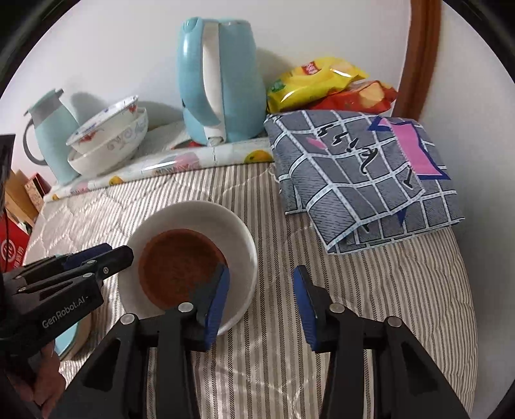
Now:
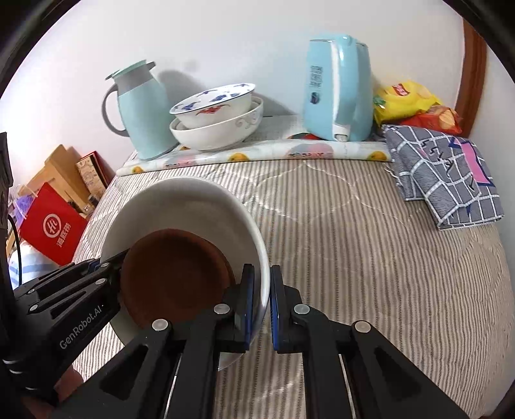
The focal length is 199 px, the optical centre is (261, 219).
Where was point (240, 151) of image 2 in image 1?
[118, 173]
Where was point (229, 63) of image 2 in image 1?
[125, 76]
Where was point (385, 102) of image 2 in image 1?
[284, 86]
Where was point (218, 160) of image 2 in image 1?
[103, 185]
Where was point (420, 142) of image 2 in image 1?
[317, 129]
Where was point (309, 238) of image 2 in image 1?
hidden
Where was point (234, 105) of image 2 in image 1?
[109, 128]
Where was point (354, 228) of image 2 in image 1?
hidden
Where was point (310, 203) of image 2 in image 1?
hidden
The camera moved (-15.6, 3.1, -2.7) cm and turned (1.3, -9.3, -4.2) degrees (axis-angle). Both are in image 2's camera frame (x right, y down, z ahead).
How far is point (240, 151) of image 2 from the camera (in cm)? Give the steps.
In image 1: (118, 173)
Lens distortion: too large to triangulate
Depth by eye ~ 33.2 cm
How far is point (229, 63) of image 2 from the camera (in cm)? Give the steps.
In image 1: (125, 76)
Lens distortion: too large to triangulate
Depth by eye ~ 34.9 cm
